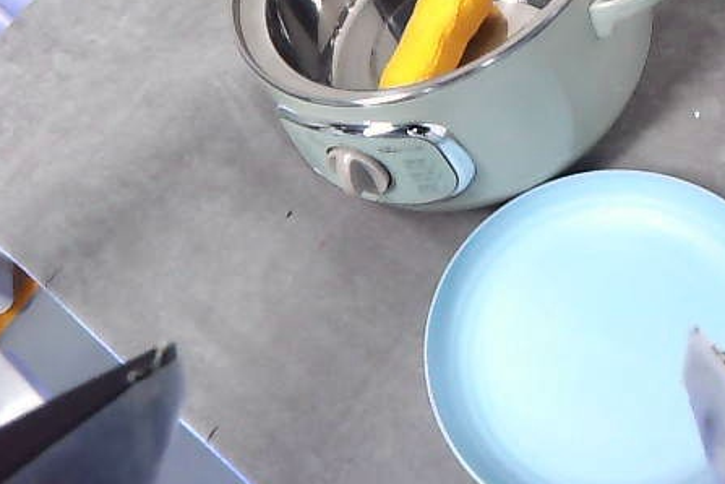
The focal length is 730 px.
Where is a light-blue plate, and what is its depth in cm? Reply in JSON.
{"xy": [570, 301], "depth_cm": 42.5}
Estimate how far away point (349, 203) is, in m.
0.523
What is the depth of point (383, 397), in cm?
44.3
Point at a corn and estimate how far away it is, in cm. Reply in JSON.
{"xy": [451, 8], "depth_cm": 45.2}
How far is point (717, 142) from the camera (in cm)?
44.6
